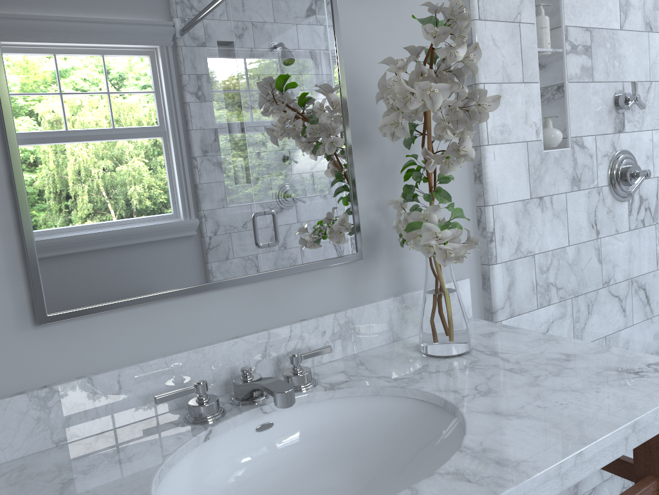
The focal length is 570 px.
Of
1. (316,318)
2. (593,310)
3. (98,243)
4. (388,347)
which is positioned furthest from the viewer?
(593,310)

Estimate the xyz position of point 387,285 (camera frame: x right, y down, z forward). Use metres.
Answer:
(0.15, 0.10, 1.42)

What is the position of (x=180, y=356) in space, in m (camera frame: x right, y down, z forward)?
(-0.30, 0.22, 1.13)

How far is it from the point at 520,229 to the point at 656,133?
1157mm

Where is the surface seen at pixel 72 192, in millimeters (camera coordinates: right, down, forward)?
(-453, -97, 1005)

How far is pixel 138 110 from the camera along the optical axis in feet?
3.47

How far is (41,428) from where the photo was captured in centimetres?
100

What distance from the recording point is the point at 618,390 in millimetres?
998

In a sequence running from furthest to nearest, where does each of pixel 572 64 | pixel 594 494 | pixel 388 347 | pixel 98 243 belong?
pixel 572 64 > pixel 594 494 > pixel 388 347 > pixel 98 243

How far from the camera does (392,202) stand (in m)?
1.33

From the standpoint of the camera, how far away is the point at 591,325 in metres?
3.81

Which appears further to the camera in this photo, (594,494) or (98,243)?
(594,494)

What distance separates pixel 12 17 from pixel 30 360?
583 millimetres

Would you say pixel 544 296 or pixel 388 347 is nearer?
pixel 388 347

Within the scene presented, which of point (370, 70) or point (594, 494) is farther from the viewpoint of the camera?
point (594, 494)

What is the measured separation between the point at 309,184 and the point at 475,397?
56 centimetres

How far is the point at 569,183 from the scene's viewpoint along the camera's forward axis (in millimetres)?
4170

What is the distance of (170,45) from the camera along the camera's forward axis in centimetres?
108

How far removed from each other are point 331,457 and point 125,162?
2.24ft

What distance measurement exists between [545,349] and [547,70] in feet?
12.7

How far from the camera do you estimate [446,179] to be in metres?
1.22

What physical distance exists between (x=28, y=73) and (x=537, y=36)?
14.5 ft

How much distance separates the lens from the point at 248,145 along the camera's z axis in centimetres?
118
